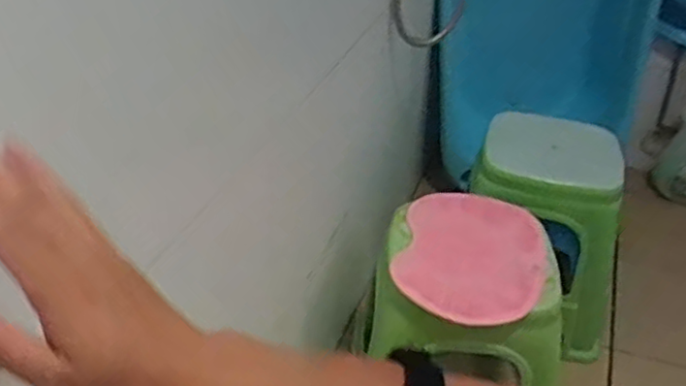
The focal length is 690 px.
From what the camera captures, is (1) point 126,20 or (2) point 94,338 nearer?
(2) point 94,338

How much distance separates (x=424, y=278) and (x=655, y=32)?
2.173ft

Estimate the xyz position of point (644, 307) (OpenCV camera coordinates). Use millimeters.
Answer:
(539, 205, 1234)

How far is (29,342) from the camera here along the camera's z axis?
294 mm

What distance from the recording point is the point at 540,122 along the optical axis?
1.151m

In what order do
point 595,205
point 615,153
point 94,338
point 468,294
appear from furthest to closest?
point 615,153 > point 595,205 > point 468,294 > point 94,338

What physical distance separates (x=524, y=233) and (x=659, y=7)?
42.1 centimetres

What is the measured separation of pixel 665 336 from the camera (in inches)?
49.49

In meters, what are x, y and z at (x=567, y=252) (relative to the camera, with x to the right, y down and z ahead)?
(0.348, 0.092, 1.071)

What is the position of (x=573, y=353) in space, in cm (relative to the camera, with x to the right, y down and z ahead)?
(39.1, 27.2, 117.3)

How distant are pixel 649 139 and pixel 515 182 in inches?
23.90

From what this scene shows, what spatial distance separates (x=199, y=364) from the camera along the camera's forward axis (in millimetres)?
317

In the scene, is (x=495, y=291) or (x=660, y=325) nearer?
(x=495, y=291)

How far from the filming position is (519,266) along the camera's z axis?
0.906 metres

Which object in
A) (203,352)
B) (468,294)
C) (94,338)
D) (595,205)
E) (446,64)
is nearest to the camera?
(94,338)

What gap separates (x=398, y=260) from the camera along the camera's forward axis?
902 mm

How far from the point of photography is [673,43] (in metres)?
1.273

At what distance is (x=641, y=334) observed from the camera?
4.072 ft

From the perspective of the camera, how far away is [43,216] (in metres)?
0.314

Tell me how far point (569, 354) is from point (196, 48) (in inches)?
31.57

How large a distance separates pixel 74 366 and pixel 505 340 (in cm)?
67.7

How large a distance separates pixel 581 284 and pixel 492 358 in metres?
0.289

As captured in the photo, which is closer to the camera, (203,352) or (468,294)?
(203,352)
